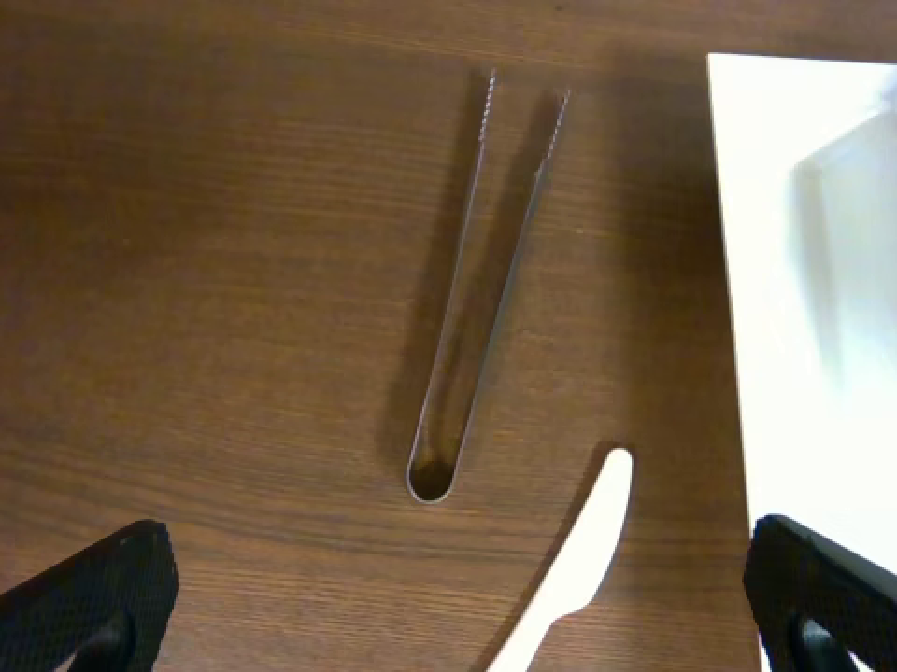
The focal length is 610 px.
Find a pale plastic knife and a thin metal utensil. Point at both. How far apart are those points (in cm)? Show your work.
Pale plastic knife: pixel (565, 594), depth ≈ 27.2 cm
Thin metal utensil: pixel (428, 475), depth ≈ 28.5 cm
Difference in the image plane ≈ 8.0 cm
Depth difference = 28.5 − 27.2 = 1.3 cm
Straight-line distance = √(difference in the image plane² + depth difference²) = √(8.0² + 1.3²) = 8.1 cm
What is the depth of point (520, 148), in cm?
33.2
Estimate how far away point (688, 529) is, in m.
0.283
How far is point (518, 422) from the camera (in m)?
0.293
